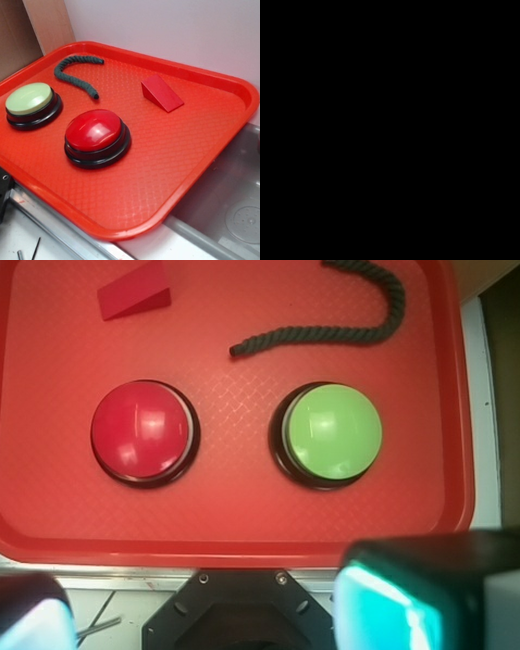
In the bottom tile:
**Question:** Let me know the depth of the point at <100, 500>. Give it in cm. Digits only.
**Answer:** 27.9

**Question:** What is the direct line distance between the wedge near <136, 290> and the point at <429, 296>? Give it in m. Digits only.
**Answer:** 0.266

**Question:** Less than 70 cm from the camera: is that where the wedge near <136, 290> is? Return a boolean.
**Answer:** true

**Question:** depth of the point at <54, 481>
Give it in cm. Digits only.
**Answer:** 27.5

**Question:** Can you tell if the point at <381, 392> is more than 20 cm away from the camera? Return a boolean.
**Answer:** true

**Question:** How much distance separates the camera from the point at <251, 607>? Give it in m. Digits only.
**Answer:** 0.264

